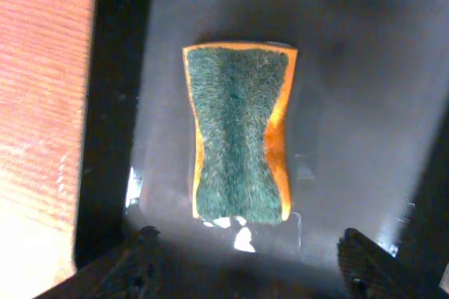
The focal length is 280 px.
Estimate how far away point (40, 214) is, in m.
0.190
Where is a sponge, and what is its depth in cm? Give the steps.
Pixel: (239, 72)
Endpoints: (233, 216), (240, 42)
Apparent size = sqrt((240 - 233)^2 + (216 - 42)^2) = 174 px
Physical size ≈ 8.7 cm
Depth = focal length * physical size / apparent size = 280 * 8.7 / 174 = 14.0 cm
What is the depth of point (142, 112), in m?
0.168
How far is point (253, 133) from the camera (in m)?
0.138
